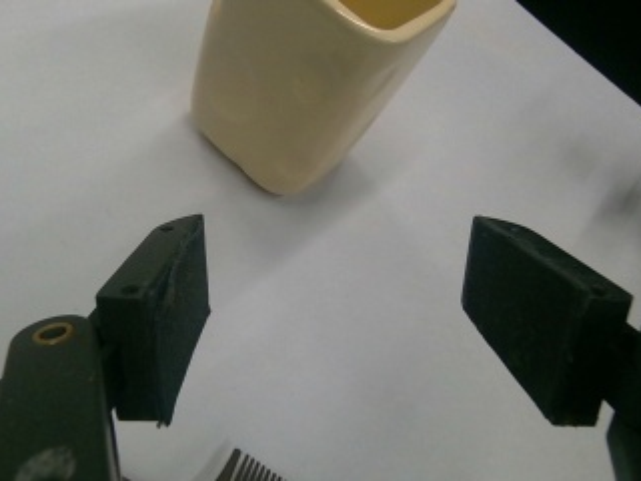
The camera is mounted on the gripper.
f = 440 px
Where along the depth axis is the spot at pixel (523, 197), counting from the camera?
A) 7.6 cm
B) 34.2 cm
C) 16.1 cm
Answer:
B
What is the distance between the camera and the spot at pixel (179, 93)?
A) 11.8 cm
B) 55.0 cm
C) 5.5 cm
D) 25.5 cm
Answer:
D
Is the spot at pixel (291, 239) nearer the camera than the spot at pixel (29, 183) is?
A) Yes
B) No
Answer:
B
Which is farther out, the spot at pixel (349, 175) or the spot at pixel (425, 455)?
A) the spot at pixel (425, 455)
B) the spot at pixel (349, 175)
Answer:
B
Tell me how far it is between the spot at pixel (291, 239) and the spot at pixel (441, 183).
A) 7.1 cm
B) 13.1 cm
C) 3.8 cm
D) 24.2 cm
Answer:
B
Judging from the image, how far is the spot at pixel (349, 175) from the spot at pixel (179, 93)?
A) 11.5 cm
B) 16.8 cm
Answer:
A
